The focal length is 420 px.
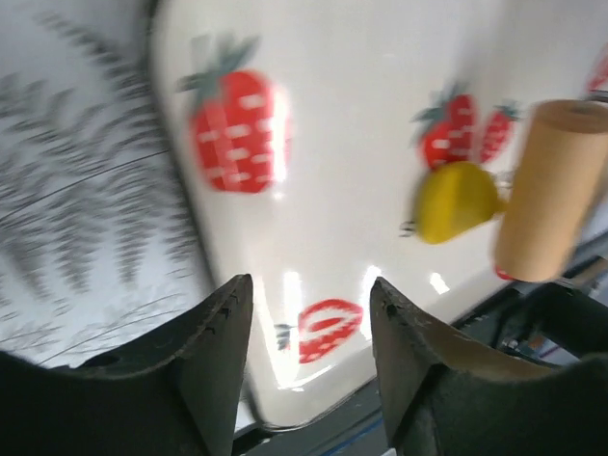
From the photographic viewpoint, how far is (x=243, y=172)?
175 mm

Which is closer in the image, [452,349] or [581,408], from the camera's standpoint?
[581,408]

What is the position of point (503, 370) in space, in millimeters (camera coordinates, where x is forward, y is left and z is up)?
(64, -31, -22)

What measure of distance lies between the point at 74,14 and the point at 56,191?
56 mm

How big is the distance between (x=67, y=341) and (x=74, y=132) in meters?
0.085

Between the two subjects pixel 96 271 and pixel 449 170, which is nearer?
pixel 96 271

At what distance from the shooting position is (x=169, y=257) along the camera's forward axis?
17.6 cm

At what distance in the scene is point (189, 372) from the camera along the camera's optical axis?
74 millimetres

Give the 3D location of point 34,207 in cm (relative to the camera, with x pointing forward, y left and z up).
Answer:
(14.0, 9.0, 0.7)

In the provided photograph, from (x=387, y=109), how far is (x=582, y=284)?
15.83 inches

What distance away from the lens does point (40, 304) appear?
0.509ft

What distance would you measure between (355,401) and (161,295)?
20.0cm

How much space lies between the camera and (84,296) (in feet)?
0.535

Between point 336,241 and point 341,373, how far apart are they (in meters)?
0.110

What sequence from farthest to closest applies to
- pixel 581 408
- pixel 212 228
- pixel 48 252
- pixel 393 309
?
pixel 212 228
pixel 48 252
pixel 393 309
pixel 581 408

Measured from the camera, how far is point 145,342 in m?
0.085

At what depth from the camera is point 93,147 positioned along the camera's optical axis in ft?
0.465

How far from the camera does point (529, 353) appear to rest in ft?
1.475

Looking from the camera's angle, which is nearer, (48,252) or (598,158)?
(48,252)

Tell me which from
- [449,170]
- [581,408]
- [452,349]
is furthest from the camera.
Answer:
[449,170]

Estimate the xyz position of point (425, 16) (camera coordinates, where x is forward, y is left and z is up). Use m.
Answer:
(0.190, -0.056, 0.098)

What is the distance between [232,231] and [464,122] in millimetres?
151

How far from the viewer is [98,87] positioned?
0.135 meters
